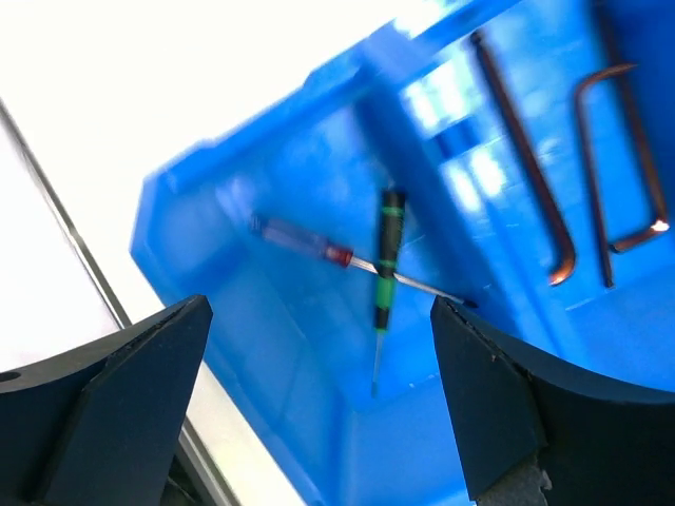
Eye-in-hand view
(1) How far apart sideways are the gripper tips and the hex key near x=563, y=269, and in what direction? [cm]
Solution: right by 16.4 cm
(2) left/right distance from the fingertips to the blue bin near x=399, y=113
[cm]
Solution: right by 3.3 cm
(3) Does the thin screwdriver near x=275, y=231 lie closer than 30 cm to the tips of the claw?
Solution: yes
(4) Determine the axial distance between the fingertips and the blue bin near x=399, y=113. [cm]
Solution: 8.5 cm
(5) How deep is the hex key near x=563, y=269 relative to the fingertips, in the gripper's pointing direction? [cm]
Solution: 9.6 cm
